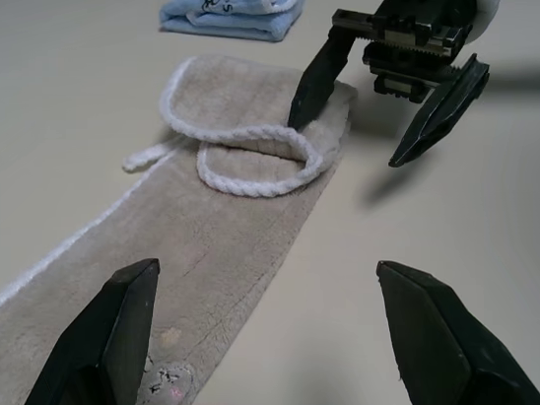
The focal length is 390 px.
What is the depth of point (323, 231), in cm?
25.2
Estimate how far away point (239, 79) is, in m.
0.306
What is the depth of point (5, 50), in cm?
50.1
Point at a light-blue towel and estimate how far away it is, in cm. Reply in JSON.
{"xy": [241, 16], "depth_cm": 45.3}
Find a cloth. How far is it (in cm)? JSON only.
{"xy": [219, 244], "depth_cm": 24.5}
